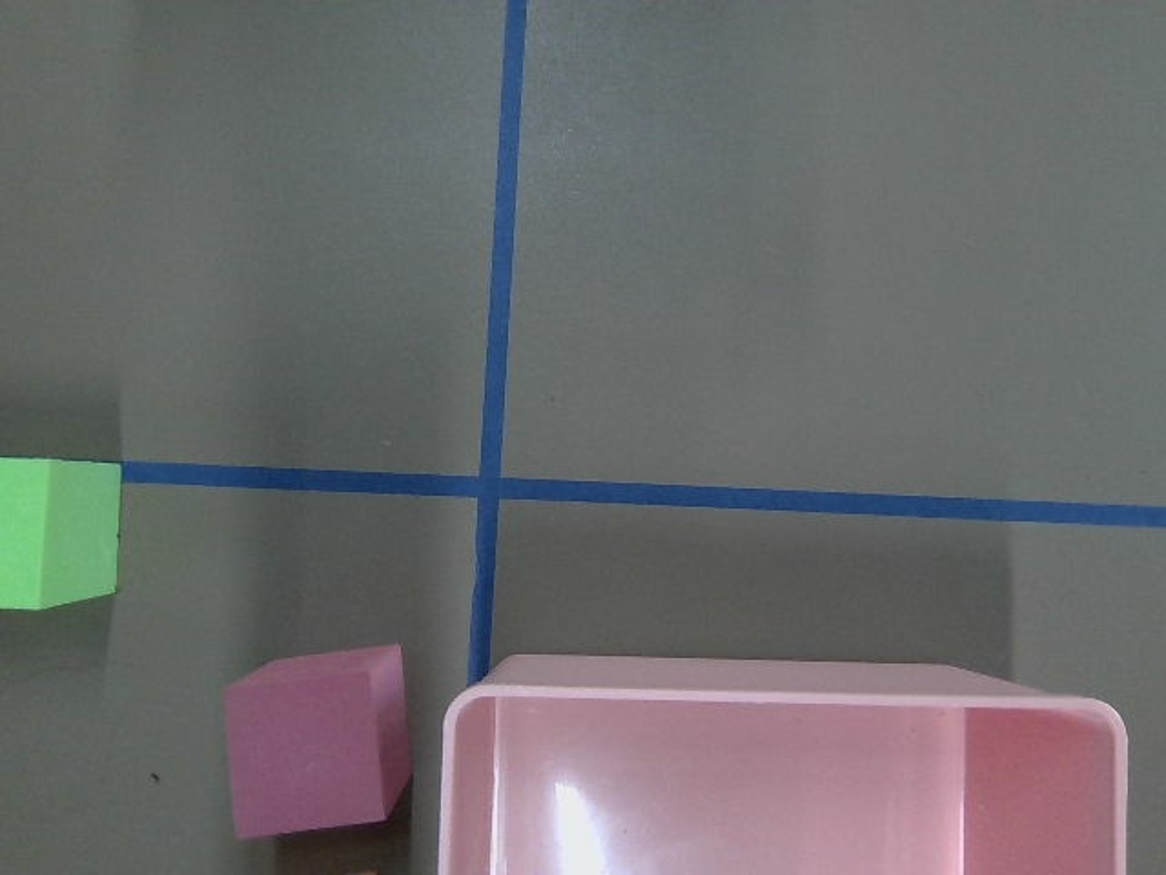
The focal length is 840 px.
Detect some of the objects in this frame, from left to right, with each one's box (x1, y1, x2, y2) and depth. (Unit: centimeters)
green cube: [0, 458, 120, 609], 35.2 cm
pink cube: [226, 645, 412, 839], 33.9 cm
pink plastic bin: [439, 656, 1126, 875], 40.1 cm

